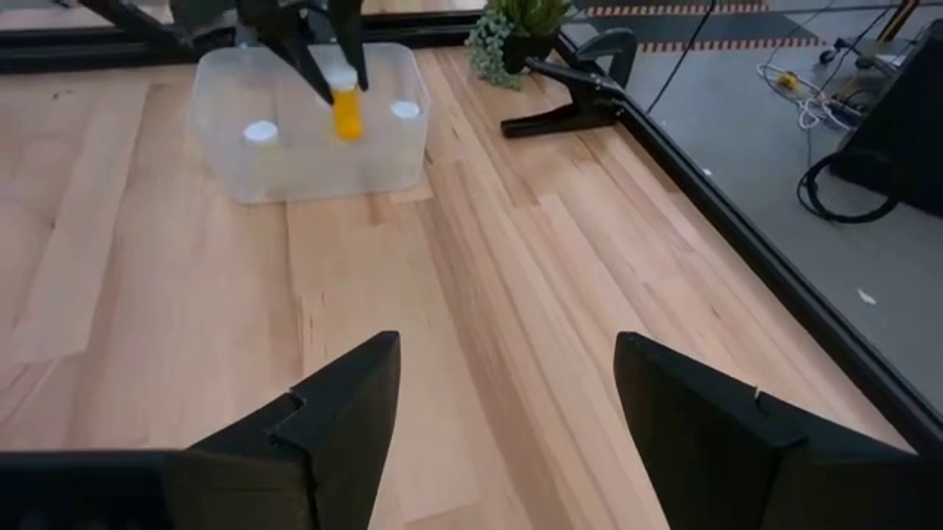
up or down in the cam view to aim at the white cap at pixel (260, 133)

up

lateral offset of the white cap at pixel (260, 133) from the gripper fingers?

left by 183 millimeters

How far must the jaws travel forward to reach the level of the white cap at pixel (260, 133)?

around 309 millimeters

